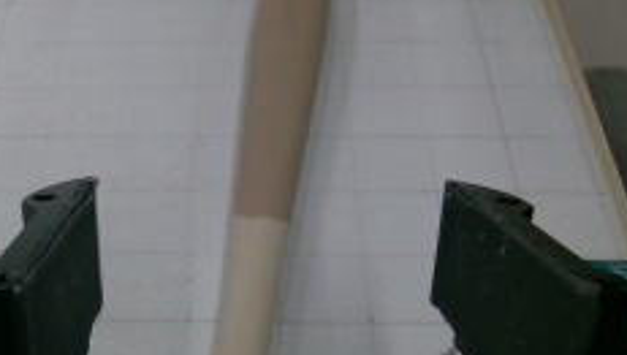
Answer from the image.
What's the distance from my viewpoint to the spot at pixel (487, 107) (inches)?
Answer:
7.9 inches
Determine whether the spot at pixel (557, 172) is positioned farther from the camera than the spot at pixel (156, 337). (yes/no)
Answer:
yes
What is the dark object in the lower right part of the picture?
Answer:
A gripper finger
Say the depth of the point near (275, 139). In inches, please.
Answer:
6.6 inches
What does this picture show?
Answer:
A long two-tone brown and tan object, resembling a wooden stick or handle, lies on a white surface with grid lines, between two dark gripper fingers.
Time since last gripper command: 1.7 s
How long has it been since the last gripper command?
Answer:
1.7 s
